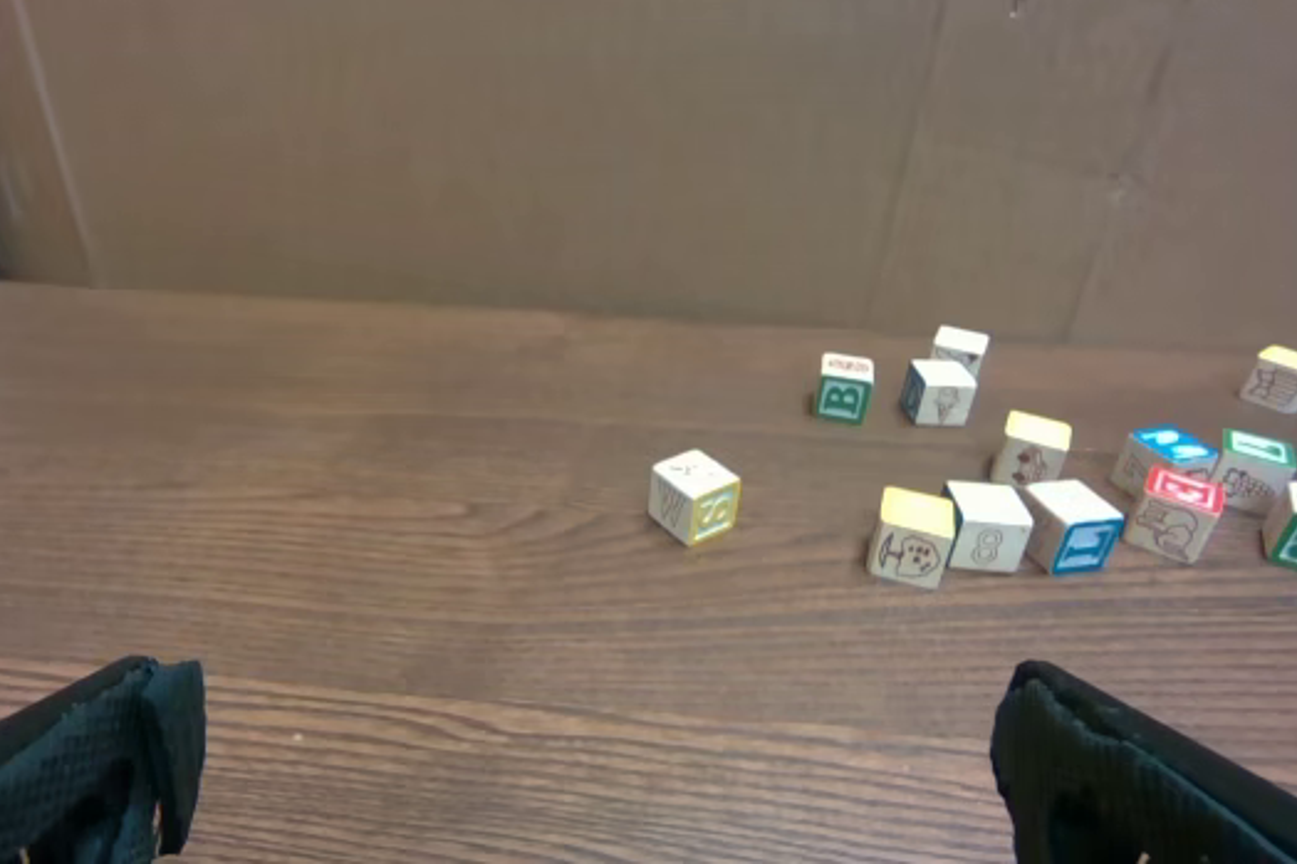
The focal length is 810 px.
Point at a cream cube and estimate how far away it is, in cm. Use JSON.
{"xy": [1288, 372], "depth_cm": 50.1}
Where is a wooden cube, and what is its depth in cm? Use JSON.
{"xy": [1077, 526], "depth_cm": 35.8}
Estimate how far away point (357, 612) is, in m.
0.34
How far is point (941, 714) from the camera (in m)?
0.30
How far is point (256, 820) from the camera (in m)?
0.26
